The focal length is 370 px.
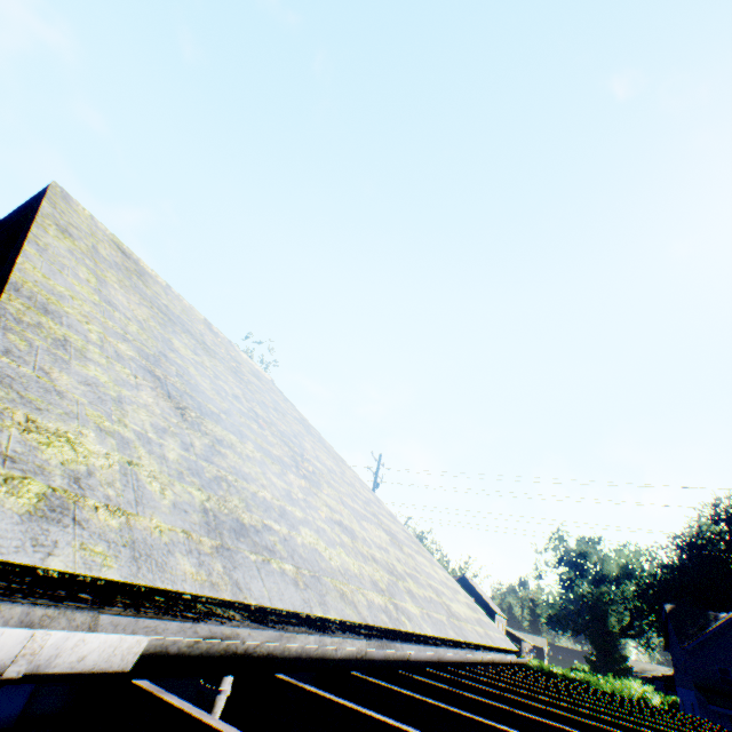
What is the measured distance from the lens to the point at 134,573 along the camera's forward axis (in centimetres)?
125

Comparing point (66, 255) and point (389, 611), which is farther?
point (66, 255)

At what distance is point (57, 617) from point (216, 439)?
1.82 m

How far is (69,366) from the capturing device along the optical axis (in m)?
1.93

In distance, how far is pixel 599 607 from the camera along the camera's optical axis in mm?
75000

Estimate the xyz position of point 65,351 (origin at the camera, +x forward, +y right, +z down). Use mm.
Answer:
(2020, -1657, -79)

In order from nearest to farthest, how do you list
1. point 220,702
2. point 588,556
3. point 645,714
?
point 220,702, point 645,714, point 588,556

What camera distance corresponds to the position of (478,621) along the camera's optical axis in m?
6.83

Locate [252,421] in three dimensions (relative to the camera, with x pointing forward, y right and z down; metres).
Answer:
(4.33, -1.35, 0.66)

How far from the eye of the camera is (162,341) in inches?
150

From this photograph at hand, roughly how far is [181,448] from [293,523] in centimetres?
110

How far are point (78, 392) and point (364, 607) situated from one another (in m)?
2.36

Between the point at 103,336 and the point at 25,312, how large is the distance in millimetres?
633

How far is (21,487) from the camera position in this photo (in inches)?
45.2

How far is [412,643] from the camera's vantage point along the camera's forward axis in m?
3.42

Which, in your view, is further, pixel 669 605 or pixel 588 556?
pixel 588 556

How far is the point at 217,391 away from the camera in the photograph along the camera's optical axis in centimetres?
408

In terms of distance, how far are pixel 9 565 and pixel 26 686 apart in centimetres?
53

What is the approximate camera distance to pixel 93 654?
957 millimetres

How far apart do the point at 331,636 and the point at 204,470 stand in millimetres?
1325

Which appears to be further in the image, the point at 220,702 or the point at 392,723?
the point at 392,723

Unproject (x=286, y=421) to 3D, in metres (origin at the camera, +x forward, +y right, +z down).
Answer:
(6.40, -1.39, 0.97)

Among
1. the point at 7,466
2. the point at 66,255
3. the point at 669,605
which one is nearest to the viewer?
the point at 7,466
